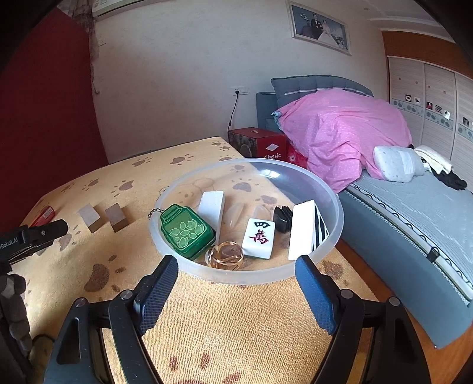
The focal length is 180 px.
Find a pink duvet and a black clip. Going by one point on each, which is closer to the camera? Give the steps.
Pink duvet: pixel (339, 130), depth ≈ 89.1 cm
Black clip: pixel (281, 218), depth ≈ 19.9 cm
Depths: 19.9 < 89.1
Closer: black clip
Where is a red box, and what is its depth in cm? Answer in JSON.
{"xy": [260, 141], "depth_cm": 129.5}
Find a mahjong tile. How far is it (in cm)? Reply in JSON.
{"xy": [258, 237], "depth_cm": 17.6}
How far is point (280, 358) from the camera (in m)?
0.098
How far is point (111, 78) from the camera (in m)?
1.023
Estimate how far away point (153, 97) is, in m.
1.295
